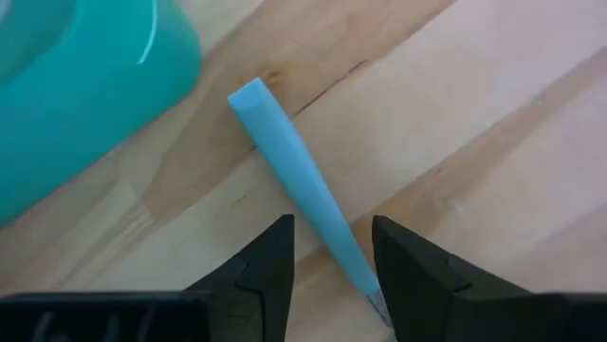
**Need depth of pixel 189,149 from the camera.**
4.9 inches

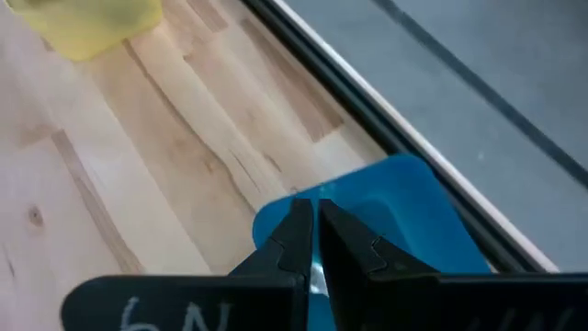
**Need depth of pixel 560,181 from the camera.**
47.1 inches

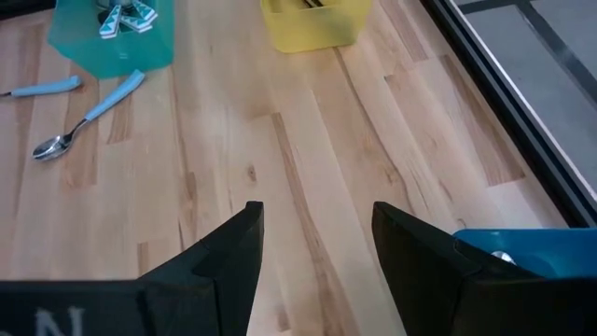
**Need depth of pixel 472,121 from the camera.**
13.0 inches

